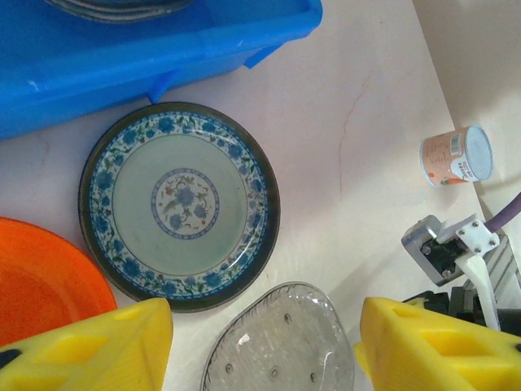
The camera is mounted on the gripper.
What about the patterned plate at <180, 204>, within 30 cm of the jaw tips?
a) Yes b) No
=> a)
